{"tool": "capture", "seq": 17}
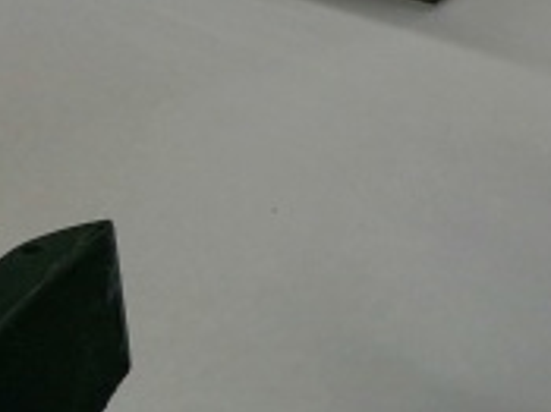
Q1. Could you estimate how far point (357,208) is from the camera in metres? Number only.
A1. 0.183

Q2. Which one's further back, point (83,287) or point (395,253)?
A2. point (395,253)

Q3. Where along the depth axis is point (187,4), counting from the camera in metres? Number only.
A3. 0.269

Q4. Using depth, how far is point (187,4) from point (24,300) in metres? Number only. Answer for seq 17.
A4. 0.214

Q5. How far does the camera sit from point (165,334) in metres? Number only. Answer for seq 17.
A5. 0.171

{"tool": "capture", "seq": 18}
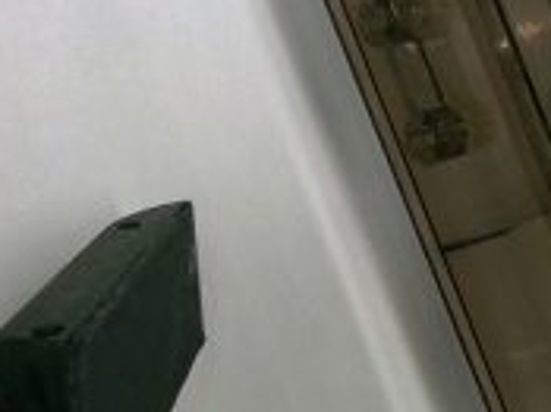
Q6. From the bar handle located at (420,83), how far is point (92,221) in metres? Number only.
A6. 0.071

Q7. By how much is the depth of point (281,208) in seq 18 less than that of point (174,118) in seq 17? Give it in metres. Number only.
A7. 0.096

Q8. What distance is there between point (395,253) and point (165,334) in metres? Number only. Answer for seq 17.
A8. 0.059

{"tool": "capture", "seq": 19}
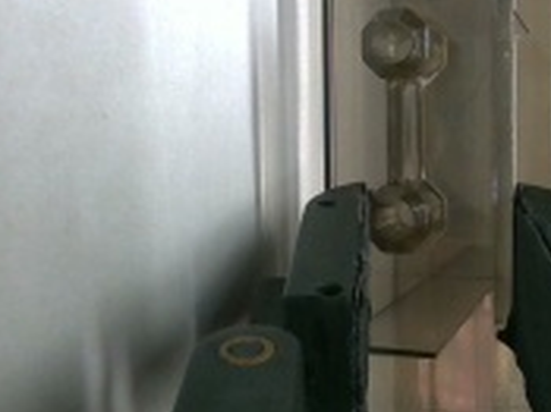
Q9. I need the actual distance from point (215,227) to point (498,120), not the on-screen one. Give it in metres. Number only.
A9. 0.041

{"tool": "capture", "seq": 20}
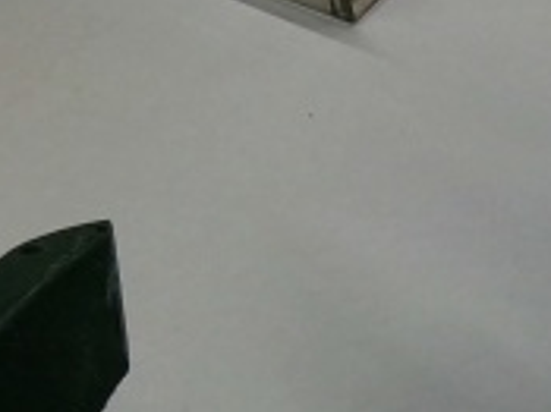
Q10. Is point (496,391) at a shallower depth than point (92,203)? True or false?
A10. true

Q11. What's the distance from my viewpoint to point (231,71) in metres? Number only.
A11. 0.197

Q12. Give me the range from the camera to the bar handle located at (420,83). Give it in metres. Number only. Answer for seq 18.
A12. 0.139

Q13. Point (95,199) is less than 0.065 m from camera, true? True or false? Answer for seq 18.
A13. false

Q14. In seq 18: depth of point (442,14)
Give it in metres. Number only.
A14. 0.132

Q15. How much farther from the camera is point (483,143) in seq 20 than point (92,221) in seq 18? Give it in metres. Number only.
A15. 0.052

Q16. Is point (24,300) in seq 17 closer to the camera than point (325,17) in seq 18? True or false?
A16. true

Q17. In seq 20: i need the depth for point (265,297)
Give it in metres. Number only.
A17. 0.149

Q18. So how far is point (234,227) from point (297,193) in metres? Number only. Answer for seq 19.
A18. 0.010

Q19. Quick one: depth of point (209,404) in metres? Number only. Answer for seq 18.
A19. 0.110

